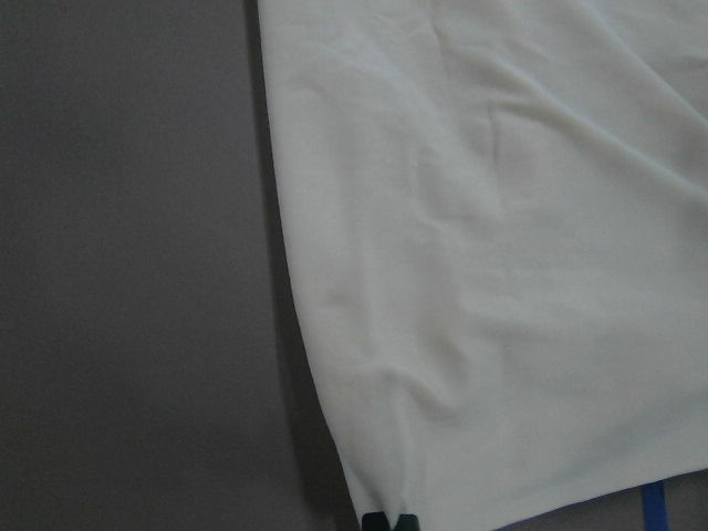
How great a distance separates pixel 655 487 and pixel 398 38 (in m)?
0.205

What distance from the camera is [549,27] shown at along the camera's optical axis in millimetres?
220

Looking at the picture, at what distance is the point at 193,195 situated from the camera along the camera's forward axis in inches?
7.02

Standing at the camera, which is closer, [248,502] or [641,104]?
[248,502]

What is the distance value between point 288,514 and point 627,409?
0.134 m

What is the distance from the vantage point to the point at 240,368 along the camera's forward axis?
0.173m

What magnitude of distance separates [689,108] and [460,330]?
0.487 feet

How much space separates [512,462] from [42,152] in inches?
7.67

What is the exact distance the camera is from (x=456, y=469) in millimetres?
180

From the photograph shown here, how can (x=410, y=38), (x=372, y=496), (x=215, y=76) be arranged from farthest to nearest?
(x=410, y=38) > (x=215, y=76) > (x=372, y=496)

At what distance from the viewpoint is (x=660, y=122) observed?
0.740 ft

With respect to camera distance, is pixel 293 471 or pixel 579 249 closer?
pixel 293 471

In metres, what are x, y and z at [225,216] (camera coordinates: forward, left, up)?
(0.180, 0.045, 0.018)

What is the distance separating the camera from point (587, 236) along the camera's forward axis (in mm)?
212

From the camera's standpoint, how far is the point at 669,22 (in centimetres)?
23.4

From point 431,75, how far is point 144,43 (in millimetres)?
109

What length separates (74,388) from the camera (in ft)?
0.531

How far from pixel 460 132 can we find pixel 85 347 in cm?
15.8

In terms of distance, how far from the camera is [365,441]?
16.7 centimetres

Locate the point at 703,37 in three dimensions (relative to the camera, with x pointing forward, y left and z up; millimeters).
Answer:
(236, -161, 107)

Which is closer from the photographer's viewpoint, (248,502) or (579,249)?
(248,502)

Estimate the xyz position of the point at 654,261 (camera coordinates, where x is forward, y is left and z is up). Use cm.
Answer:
(21.5, -12.5, 0.3)

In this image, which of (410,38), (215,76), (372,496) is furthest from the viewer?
(410,38)
